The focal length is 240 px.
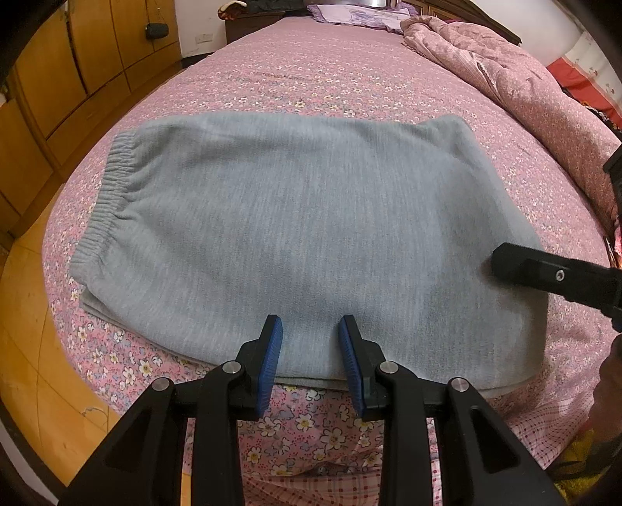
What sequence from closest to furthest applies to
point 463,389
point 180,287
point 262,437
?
point 463,389, point 262,437, point 180,287

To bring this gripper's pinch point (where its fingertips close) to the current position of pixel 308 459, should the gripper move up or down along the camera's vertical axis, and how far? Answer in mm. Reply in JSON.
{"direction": "down", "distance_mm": 63}

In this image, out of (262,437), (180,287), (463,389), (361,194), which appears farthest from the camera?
(361,194)

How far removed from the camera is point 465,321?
0.11 m

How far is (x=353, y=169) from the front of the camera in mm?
147

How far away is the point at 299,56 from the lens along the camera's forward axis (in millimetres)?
332

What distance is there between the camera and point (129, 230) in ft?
0.41

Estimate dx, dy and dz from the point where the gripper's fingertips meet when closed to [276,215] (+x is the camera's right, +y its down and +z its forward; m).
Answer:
(-0.019, -0.060, 0.000)

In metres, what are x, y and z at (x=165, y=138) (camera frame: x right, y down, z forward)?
(-0.104, -0.088, 0.132)

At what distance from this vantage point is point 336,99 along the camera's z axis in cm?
22.3

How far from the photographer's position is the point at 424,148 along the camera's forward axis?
0.16 metres

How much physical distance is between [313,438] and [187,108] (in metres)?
0.33

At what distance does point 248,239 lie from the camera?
125 millimetres

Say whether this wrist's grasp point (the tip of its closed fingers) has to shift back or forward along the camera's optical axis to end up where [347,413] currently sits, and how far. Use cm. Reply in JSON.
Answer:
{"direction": "back", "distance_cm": 3.1}

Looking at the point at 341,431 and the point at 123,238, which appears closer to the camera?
the point at 341,431

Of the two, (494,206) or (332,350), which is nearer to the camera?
(332,350)

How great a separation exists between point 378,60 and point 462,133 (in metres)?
0.38

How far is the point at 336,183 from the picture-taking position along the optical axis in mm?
142

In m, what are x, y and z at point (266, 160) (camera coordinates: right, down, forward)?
(-0.029, -0.066, 0.144)

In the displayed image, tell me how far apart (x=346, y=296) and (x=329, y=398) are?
2.07 inches

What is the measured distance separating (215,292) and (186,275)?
2.1 cm

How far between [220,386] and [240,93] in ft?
0.98

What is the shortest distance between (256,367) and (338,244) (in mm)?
76

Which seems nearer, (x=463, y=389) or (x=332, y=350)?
(x=463, y=389)

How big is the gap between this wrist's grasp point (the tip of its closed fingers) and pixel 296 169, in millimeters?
95

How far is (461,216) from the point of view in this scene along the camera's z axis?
0.14 meters

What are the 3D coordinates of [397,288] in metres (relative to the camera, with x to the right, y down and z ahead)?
(0.046, 0.014, 0.120)
